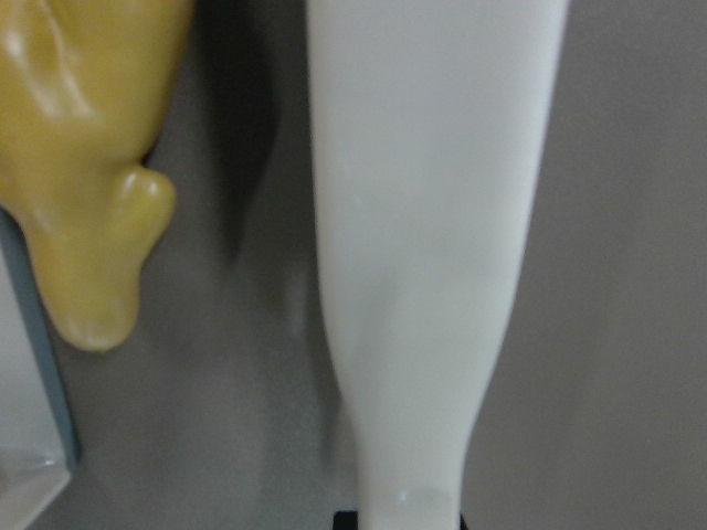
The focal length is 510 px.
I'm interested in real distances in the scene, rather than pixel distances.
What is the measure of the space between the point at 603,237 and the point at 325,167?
0.109 meters

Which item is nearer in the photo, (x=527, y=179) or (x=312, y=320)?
(x=527, y=179)

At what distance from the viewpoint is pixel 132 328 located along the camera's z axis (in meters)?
0.143

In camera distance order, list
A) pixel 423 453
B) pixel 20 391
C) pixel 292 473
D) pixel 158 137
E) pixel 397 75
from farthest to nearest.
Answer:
pixel 292 473 → pixel 20 391 → pixel 158 137 → pixel 423 453 → pixel 397 75

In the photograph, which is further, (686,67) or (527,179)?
(686,67)

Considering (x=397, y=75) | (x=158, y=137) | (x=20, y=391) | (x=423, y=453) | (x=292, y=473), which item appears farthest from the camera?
(x=292, y=473)

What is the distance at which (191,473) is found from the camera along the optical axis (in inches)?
6.90

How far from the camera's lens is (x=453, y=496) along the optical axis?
117mm

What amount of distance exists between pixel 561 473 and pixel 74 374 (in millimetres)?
177

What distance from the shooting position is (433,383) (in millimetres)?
104

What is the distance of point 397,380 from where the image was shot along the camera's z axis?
0.339ft

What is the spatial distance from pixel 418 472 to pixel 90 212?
0.097 metres

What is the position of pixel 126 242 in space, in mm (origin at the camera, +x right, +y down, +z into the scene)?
(-59, -5, 131)

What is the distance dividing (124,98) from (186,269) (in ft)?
0.177

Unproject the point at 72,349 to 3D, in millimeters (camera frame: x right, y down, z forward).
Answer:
(-86, 26, 156)

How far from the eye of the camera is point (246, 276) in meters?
0.153

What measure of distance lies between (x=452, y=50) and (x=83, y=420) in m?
0.157

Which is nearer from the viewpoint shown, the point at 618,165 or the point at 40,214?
the point at 40,214

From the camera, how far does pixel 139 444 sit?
0.170 m

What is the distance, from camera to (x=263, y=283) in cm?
15.4

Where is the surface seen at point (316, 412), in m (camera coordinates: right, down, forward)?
(-0.013, 0.050, 0.172)

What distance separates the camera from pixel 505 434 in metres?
0.185

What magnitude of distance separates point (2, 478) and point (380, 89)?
0.176m
